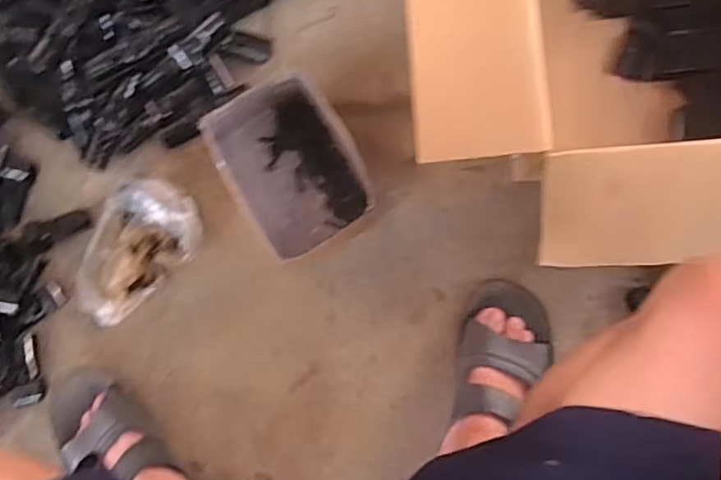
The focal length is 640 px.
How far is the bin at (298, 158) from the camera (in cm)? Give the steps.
Endpoints: (246, 90), (335, 238)
Real size ≈ 20.4 cm
Apparent size = √((335 − 246)² + (238 − 90)²) = 173 px
Depth = focal length × real size / apparent size = 640 × 20.4 / 173 = 75.5 cm
